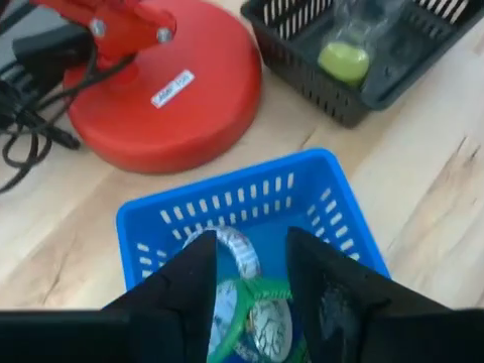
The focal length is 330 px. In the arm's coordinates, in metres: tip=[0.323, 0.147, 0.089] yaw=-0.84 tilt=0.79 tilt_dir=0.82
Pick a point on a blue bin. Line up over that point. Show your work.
Blue bin: pixel (304, 197)
Spot straight below the gripper: (256, 274)
Error right in the picture ≈ 0.030 m
Error up in the picture ≈ 0.046 m
Picture right, in the arm's axes = (cos(yaw), sin(yaw)) = (cos(-0.84), sin(-0.84)) = (0.667, -0.745)
Picture up, in the arm's axes = (-sin(yaw), cos(yaw)) = (0.745, 0.667)
Move = error right × picture right + error up × picture up = 0.030 × (0.667, -0.745) + 0.046 × (0.745, 0.667) = (0.054, 0.008) m
Goal = tip + move = (0.323, 0.147) + (0.054, 0.008) = (0.377, 0.155) m
Distance to move = √(0.054² + 0.008²) = 0.055 m
Lined up before moving (within 0.02 m)? 0.055 ≥ 0.02, so no
